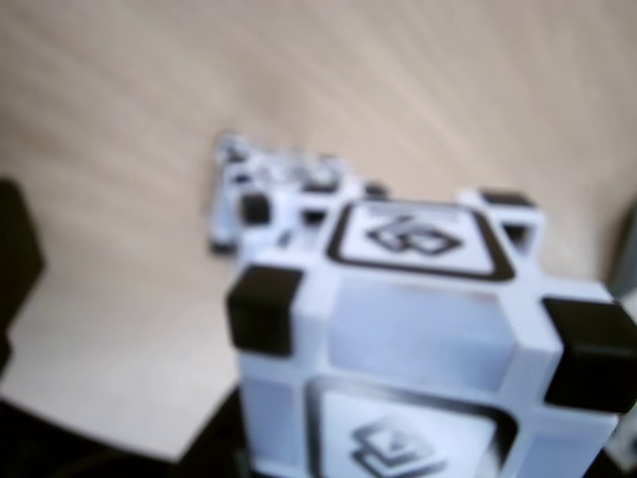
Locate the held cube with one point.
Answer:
[417,330]

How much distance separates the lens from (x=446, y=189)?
6.79 inches
